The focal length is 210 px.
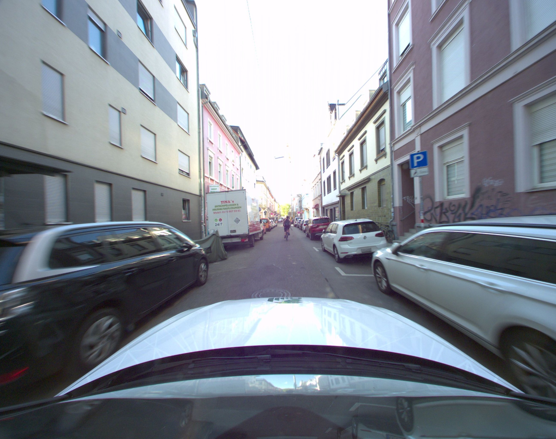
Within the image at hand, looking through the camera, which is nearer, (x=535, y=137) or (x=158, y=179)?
(x=535, y=137)

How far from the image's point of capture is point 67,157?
19.9ft

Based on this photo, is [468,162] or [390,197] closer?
[468,162]

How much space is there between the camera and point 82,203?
6.41m

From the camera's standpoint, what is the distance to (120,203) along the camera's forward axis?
26.1 feet

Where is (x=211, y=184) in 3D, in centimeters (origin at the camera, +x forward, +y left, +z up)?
(1732, 583, 277)

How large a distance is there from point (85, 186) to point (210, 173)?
12291 mm

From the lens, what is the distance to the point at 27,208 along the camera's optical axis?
5.02 metres

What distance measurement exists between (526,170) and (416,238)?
4.21 metres

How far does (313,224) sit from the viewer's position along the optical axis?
1497 centimetres

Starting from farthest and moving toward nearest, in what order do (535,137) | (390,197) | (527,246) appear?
(390,197), (535,137), (527,246)

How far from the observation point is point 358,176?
16.0 metres

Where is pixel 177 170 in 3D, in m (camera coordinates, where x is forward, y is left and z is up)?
(12.41, 6.24, 2.79)

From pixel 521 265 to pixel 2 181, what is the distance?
8.73 metres

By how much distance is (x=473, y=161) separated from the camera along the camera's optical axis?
6.15 metres

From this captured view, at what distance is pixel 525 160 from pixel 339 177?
1672cm

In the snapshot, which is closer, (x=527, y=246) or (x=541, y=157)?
(x=527, y=246)

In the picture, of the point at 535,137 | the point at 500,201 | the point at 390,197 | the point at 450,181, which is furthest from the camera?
the point at 390,197

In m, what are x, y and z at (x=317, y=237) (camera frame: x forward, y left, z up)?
(17.12, -2.89, -1.58)

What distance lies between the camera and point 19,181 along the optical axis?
4880mm

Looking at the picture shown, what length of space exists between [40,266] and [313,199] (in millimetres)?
41278

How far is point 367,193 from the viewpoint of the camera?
14.3 meters

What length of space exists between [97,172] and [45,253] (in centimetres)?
647
